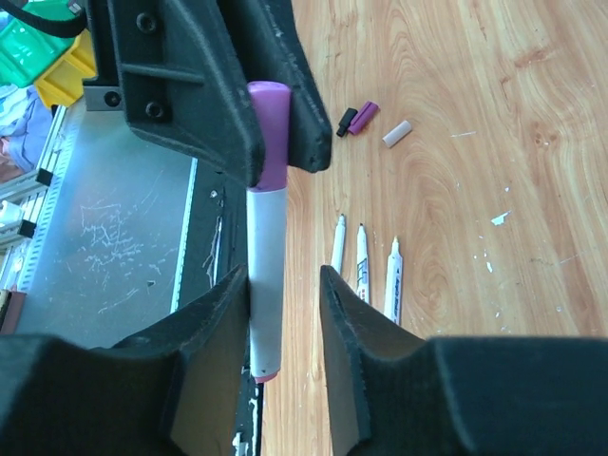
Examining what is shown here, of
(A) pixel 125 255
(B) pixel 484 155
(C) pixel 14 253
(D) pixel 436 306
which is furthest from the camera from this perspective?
(C) pixel 14 253

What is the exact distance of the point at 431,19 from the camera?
0.424 m

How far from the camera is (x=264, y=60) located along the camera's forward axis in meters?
0.112

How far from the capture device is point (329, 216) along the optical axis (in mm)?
389

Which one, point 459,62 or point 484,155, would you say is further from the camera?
point 459,62

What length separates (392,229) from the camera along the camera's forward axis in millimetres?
350

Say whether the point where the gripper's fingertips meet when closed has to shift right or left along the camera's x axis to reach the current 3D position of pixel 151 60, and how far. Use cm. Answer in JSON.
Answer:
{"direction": "left", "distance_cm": 4.8}

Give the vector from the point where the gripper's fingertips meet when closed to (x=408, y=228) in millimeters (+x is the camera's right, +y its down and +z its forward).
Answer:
(106, -17, 194)

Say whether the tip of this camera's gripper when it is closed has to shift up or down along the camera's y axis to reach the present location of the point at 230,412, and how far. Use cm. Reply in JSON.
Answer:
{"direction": "down", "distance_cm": 2.7}

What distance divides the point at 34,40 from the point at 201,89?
788mm

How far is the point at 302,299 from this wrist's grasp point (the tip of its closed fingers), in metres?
0.225

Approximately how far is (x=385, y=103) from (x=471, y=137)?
4.18 inches

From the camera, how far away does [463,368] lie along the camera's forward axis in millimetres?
32

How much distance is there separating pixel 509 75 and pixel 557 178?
0.119m

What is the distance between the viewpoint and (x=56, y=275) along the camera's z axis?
586mm

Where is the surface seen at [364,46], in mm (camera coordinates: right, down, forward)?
(79, -224, 459)

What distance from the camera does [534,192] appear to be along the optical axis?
303 mm

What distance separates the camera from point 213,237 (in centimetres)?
45.2

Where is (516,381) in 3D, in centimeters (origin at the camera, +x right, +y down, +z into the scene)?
(1.9, 1.3, 3.2)

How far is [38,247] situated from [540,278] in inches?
29.30

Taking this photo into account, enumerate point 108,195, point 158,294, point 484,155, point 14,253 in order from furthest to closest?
point 14,253, point 108,195, point 158,294, point 484,155

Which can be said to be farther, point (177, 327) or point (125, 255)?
point (125, 255)

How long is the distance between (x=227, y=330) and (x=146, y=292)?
43.2 centimetres

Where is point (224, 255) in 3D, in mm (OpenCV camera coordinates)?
(-90, 35, 435)

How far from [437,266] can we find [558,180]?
0.118 m

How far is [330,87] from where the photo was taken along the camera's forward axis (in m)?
0.459

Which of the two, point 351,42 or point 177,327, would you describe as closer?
point 177,327
